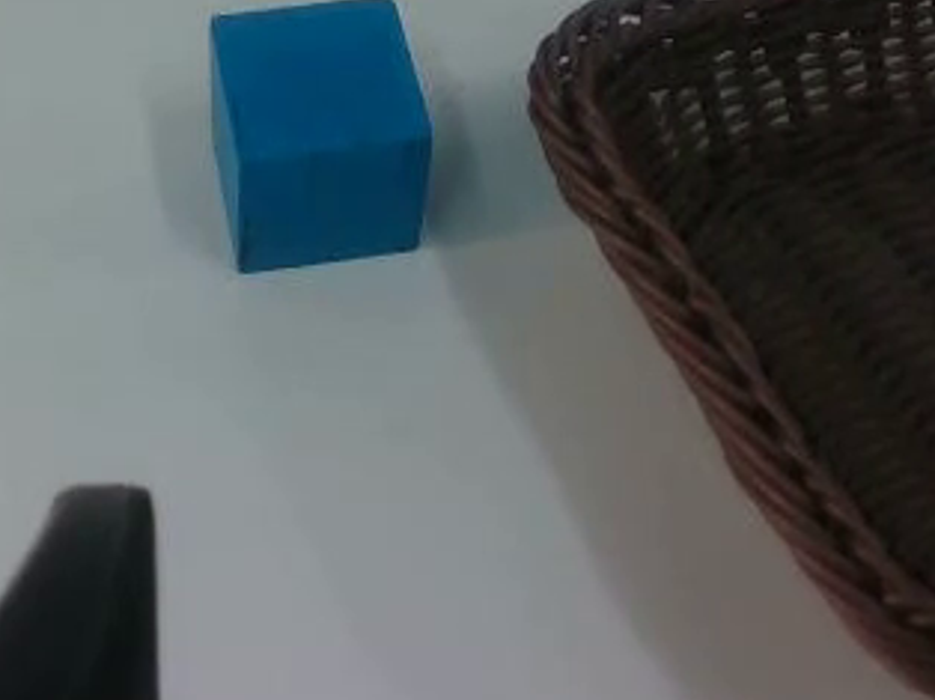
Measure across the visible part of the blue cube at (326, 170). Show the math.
True size ≈ 6.8 cm
Edge pixels: (306, 4), (338, 261)
Size in pixels = √((338 - 306)² + (261 - 4)²) = 259 px
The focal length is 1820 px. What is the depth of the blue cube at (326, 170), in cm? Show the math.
Distance from the camera = focal length × true size / size in pixels = 1820 × 6.8 / 259 = 47.8 cm
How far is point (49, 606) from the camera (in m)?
0.094
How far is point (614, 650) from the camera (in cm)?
41.2
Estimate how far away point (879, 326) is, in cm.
45.3
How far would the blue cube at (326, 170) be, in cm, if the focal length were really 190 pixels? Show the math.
Distance from the camera = focal length × true size / size in pixels = 190 × 6.8 / 259 = 5.0 cm
